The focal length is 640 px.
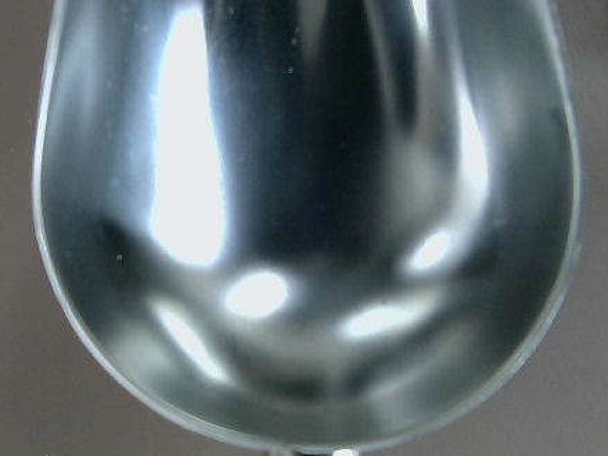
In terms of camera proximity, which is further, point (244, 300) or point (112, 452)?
point (112, 452)

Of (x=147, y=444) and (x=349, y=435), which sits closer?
(x=349, y=435)

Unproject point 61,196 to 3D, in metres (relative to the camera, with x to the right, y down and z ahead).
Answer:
(-0.051, -0.007, 0.132)

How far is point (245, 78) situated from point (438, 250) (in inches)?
2.11

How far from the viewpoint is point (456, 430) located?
12.53 inches

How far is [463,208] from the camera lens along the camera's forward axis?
0.138m

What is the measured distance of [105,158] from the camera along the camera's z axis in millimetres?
133

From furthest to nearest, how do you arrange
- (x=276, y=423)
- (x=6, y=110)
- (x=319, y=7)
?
(x=6, y=110)
(x=319, y=7)
(x=276, y=423)

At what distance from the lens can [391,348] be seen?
12.6cm

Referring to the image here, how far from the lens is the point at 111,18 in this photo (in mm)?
140

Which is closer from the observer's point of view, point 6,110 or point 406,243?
point 406,243

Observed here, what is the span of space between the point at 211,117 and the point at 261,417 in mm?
62

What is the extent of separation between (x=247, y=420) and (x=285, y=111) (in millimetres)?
63

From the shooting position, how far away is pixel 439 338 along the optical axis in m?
0.131

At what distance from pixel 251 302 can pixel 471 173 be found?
0.181 ft

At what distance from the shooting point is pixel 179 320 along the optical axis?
12.5cm

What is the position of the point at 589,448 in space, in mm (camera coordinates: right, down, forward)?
(137, 106, 317)

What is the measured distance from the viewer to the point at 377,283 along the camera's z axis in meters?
0.130

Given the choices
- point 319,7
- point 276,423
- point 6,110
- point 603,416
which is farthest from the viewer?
point 6,110

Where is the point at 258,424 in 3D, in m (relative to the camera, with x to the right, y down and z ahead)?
(-0.008, 0.037, 0.118)

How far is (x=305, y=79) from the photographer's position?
0.136m

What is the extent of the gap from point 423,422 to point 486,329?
0.025 m
